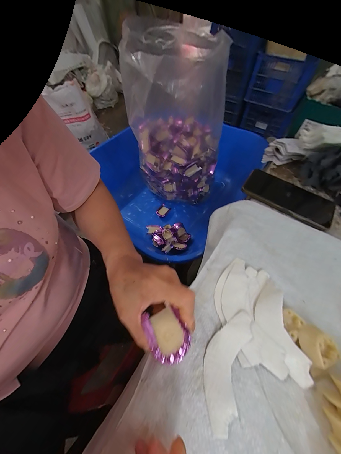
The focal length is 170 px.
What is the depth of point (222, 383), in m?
0.190
